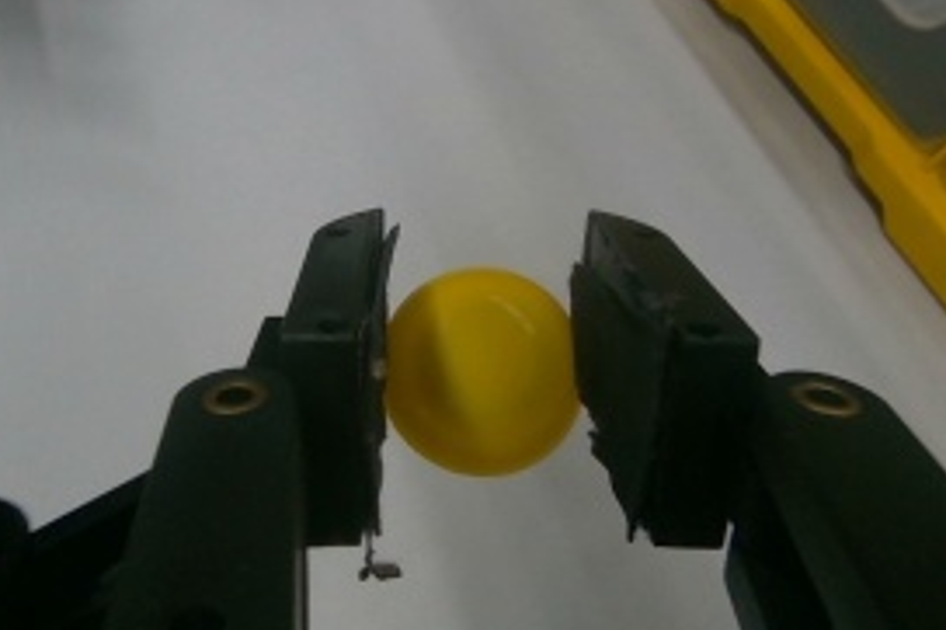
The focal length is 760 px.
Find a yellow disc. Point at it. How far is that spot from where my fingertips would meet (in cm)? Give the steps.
Where the fingertips would meet: at (468, 294), depth ≈ 11.2 cm
Yellow disc: at (478, 381), depth ≈ 8.5 cm
Forward = object depth − fingertip depth = 8.5 − 11.2 = -2.7 cm
Right of the fingertips ≈ -0.1 cm
Down from the fingertips ≈ 0.8 cm
Total distance = √(forward² + right² + down²) = √((-2.7)² + (-0.1)² + 0.8²) = 2.8 cm
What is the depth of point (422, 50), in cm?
32.8
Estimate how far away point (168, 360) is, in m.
0.252
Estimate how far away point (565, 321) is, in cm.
9.0
